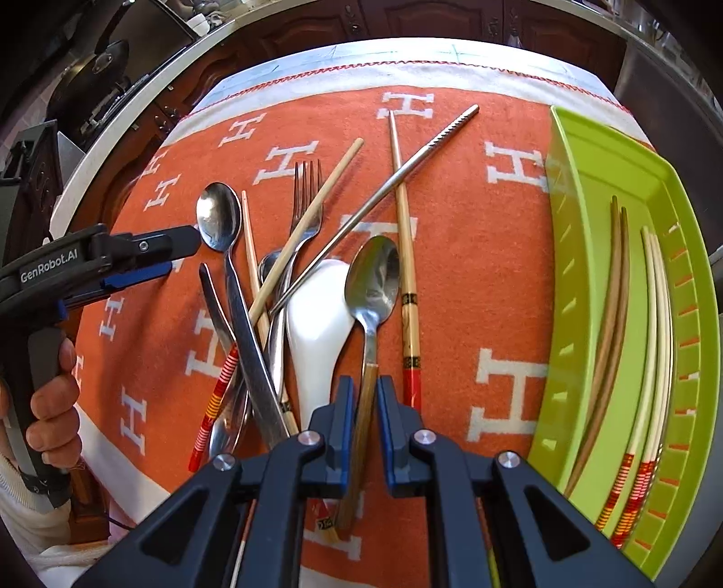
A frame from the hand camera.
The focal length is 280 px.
the lime-green plastic tray camera distance	0.084 m
camera-nearest of point (530, 140) and point (490, 411)	Point (490, 411)
wooden-handled spoon (x, y)	(372, 290)
the glossy white ceramic spoon distance from viewpoint	0.129 m
